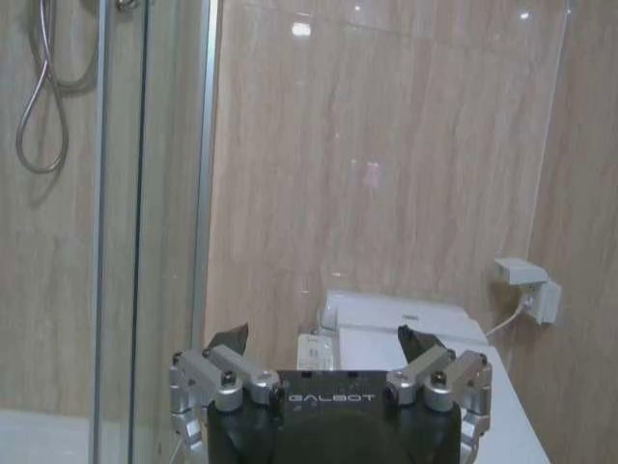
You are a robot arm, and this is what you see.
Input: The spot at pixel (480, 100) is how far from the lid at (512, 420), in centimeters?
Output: 71 cm
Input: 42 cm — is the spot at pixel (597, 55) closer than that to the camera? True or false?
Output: false
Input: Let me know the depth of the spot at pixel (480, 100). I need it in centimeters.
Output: 100 cm
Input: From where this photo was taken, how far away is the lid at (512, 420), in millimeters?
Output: 698 mm
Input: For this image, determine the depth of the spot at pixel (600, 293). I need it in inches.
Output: 34 in
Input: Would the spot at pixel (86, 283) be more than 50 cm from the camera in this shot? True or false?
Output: true
